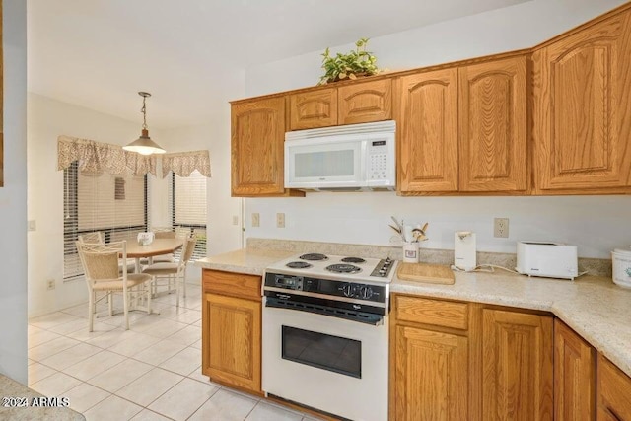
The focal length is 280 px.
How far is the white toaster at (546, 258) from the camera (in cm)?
158.8
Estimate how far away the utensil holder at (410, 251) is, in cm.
196.0
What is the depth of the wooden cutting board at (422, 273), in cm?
168.7
